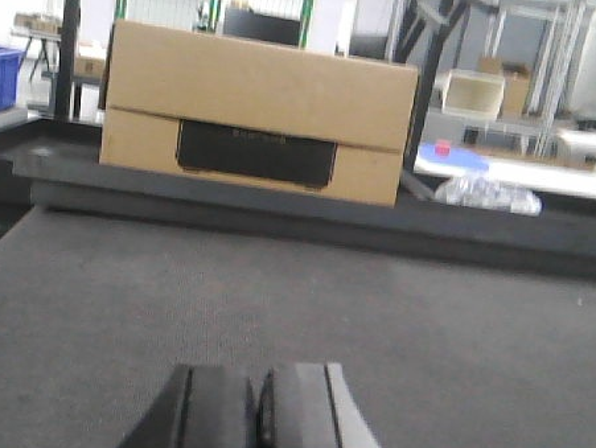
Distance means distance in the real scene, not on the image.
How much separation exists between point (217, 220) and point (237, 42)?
27.1 centimetres

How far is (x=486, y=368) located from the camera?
0.704 m

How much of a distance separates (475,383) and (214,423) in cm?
61.7

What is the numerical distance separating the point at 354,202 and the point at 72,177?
43.0cm

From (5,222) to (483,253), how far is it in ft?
3.357

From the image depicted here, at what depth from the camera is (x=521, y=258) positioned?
1072 millimetres

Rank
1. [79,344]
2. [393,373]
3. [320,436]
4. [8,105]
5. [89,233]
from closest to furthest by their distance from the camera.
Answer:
[320,436] → [79,344] → [393,373] → [89,233] → [8,105]

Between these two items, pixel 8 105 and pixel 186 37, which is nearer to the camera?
pixel 186 37

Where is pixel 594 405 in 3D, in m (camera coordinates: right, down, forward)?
(0.289, 0.178, 0.665)

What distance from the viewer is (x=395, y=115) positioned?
1.019m

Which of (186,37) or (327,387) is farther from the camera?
(186,37)

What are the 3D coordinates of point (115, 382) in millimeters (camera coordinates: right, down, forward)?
(-154, 134, 539)

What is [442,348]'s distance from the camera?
0.732 meters

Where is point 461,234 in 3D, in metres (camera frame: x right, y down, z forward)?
(0.257, 0.017, 1.048)

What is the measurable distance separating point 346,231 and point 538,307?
29.2 centimetres

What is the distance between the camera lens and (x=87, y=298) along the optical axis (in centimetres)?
68.7

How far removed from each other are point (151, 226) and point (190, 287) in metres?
0.228

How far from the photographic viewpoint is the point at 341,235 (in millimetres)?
1033

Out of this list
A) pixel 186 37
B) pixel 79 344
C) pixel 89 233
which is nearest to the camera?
pixel 79 344

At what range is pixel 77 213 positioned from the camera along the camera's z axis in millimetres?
969

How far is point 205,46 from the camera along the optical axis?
0.963m

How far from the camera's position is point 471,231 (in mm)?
1048

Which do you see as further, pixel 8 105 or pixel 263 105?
pixel 8 105
